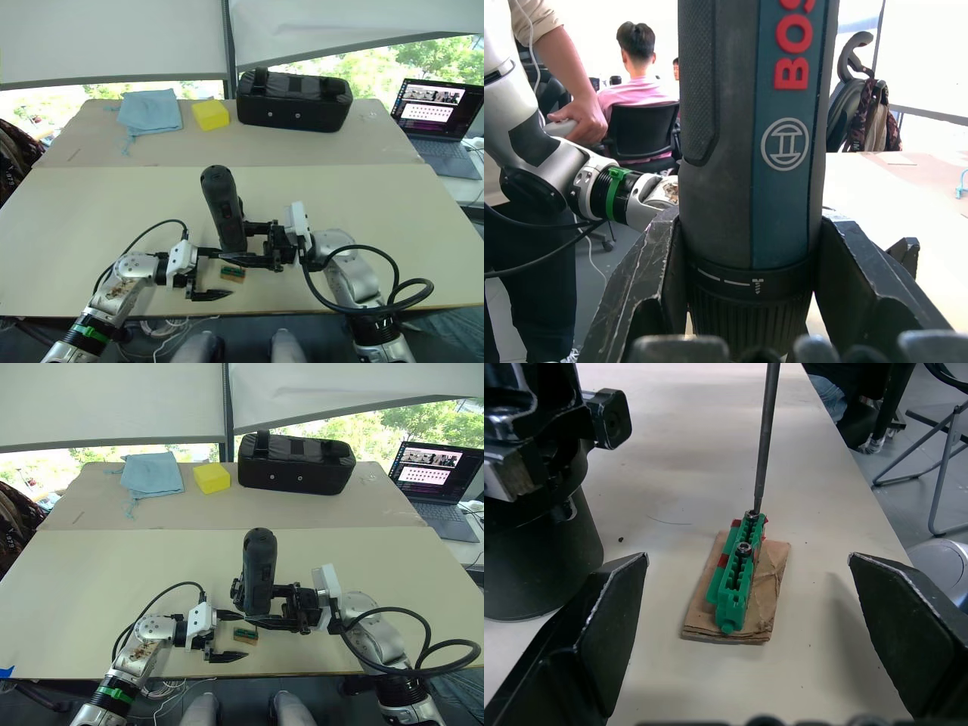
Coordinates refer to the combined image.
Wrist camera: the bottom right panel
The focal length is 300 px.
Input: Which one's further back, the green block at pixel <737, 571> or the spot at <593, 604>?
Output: the green block at pixel <737, 571>
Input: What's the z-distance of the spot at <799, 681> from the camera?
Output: 88 millimeters
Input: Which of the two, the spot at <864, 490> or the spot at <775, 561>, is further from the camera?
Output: the spot at <864, 490>
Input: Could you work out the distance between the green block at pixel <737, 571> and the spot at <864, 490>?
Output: 106 millimeters
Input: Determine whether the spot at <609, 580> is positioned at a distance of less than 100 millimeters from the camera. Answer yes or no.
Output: yes
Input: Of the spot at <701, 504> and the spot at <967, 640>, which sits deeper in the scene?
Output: the spot at <701, 504>
